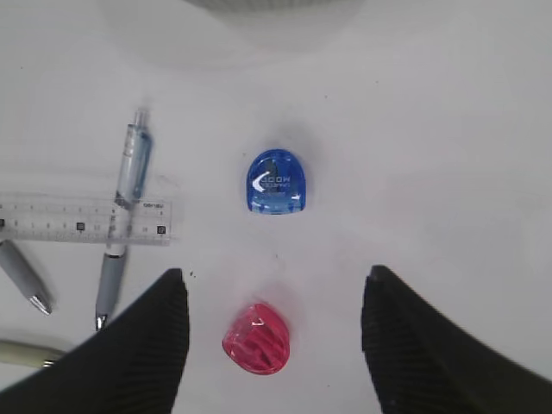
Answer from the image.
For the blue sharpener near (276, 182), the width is 3.6 centimetres.
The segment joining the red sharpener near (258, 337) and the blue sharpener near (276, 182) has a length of 10.0 centimetres.
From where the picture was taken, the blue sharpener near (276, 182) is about 25.4 centimetres away.
